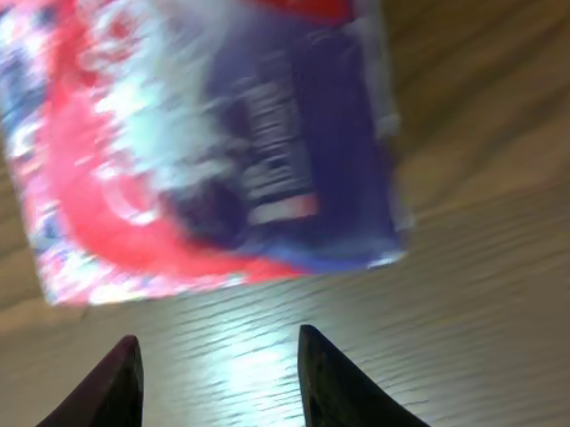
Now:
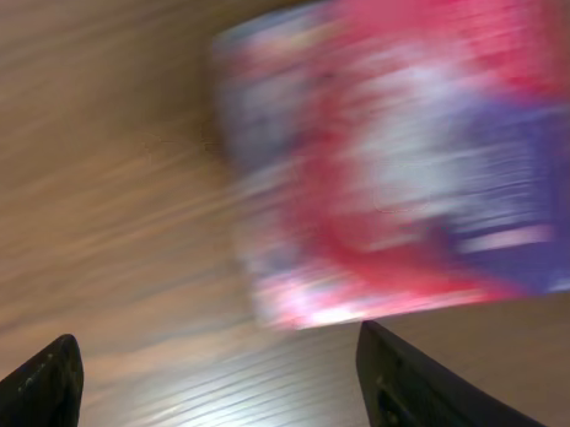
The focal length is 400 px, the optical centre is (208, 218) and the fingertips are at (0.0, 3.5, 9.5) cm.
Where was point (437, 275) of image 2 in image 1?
[199, 256]
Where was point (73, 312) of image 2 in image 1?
out of view
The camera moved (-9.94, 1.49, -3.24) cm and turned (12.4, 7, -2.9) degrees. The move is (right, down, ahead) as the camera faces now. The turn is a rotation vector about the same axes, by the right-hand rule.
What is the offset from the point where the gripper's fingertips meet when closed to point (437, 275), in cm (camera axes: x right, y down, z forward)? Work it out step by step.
In image 1: (199, 256)
Lens distortion: small
Without the rotation = (199, 256) rotated by (-12.4, -7, 2.9) degrees = (144, 346)
Parallax in x = 144 - 437 = -293 px
Pixels from centre = 144 - 208 = -64 px
Depth = (focal length × move right - pixels from centre × move ahead) / parallax = (400 × (-9.94) - (-64) × (-3.24)) / (-293) = (-3976 - 207.36) / (-293) = -4183.36 / (-293) = 14.3 cm
Right of the camera = (x - centre x) × depth / focal length = (437 - 208) × 14.3 / 400 = 8.2 cm
Down from the camera = (y - centre y) × depth / focal length = (275 - 218) × 14.3 / 400 = 2.0 cm
From the fingertips = (right, down, depth) - fingertips = (8.2, 2.0, 14.3) - (0.0, 3.5, 9.5) = (8.2, -1.5, 4.8) cm
Between the fingers? no
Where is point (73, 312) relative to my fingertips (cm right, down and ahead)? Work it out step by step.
In image 1: out of view, so can't triangulate
Estimated depth ≈ 22.0 cm
Right of the camera = (x - centre x) × depth / focal length = (73 - 208) × 22.0 / 400 = -7.4 cm
Down from the camera = (y - centre y) × depth / focal length = (312 - 218) × 22.0 / 400 = 5.2 cm
From the fingertips = (right, down, depth) - fingertips = (-7.4, 5.2, 22.0) - (0.0, 3.5, 9.5) = (-7.4, 1.7, 12.5) cm
Between the fingers? no
